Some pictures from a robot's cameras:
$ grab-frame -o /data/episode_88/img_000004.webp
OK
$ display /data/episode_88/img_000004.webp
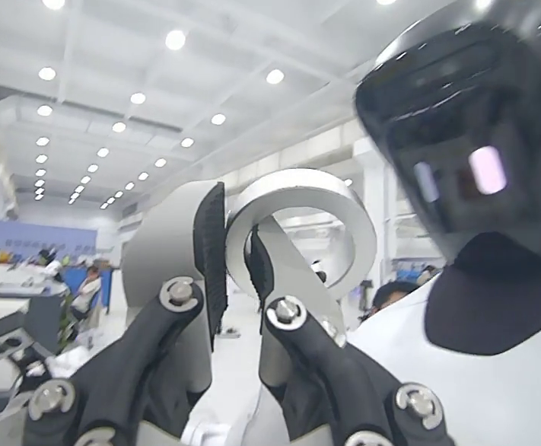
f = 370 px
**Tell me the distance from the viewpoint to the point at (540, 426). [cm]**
23.3

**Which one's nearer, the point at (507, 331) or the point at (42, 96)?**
point at (507, 331)

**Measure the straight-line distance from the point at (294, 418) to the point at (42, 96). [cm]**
848.9

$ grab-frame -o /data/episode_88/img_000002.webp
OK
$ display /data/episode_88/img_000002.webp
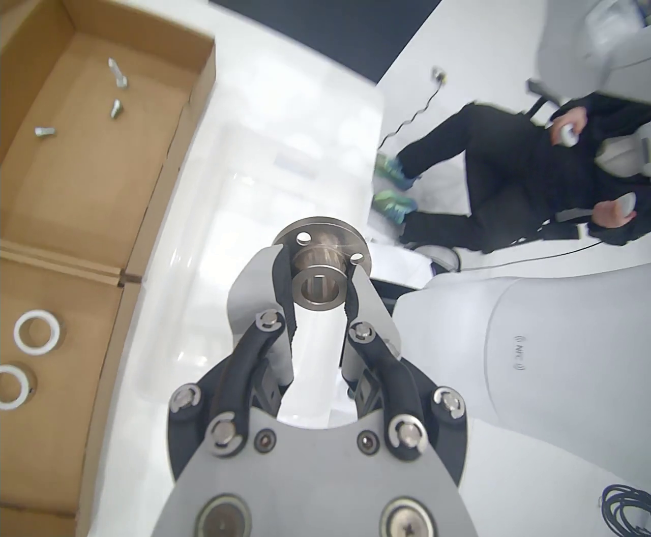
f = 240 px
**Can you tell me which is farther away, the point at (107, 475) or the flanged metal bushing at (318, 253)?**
point at (107, 475)

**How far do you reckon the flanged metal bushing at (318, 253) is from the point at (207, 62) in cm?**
34.6

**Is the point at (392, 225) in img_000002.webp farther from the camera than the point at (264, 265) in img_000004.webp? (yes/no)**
Yes.

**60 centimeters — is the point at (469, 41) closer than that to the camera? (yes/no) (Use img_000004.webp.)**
Yes.

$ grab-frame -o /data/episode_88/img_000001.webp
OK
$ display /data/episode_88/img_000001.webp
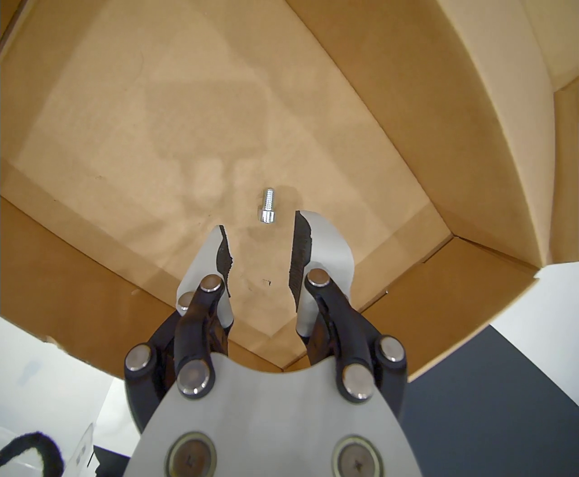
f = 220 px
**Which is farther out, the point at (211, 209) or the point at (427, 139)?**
point at (211, 209)

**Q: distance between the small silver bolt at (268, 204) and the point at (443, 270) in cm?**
14.6

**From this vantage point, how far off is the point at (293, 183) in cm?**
14.7

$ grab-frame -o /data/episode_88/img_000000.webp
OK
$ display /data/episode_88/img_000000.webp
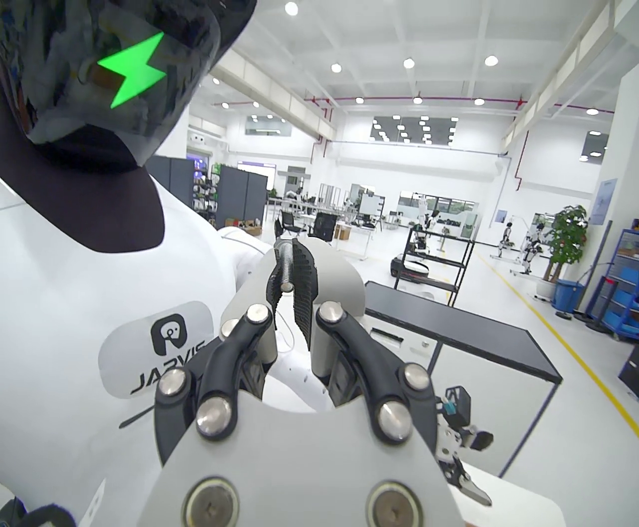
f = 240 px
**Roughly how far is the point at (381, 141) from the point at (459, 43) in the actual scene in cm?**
285.9

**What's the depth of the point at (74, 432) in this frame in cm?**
15.3

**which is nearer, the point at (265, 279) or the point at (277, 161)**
point at (265, 279)

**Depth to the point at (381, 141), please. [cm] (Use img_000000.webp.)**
650.3

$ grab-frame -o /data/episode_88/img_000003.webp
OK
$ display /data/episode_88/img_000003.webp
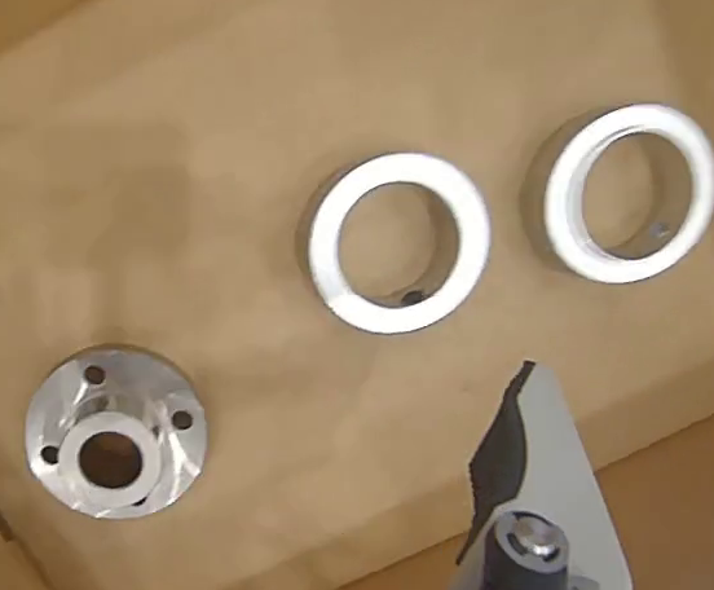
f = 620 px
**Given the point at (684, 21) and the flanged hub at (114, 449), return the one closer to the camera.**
flanged hub at (114, 449)

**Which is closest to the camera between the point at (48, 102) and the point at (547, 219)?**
point at (48, 102)

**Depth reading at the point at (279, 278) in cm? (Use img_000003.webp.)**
18.7

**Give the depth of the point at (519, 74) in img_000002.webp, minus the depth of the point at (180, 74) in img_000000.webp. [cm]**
186.3

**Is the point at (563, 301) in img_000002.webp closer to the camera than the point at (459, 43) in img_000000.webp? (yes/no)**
Yes.

